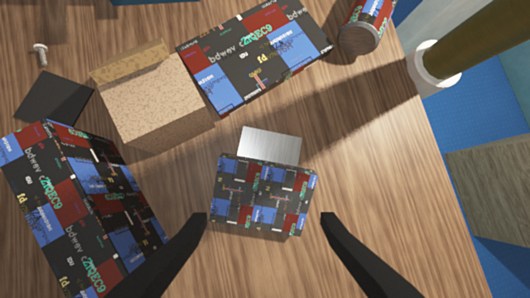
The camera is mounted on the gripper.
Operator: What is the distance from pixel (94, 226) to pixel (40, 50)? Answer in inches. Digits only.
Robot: 11.9
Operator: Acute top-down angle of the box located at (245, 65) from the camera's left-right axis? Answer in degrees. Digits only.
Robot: 35
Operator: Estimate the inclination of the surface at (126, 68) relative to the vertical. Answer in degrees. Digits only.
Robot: 47
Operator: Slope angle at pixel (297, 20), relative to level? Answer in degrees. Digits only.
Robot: 0
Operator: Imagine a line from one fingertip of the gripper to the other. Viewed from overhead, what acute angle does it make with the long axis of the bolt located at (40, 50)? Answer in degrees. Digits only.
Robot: 69
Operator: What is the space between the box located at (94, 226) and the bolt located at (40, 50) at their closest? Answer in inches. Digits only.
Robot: 5.8
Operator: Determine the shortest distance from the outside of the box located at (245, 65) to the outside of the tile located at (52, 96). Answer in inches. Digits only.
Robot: 5.3
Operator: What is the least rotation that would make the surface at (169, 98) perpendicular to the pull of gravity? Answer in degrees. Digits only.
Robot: 0
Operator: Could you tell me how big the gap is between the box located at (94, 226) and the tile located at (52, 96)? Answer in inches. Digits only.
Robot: 1.5
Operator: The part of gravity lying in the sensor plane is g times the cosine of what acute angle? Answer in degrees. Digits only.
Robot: 79
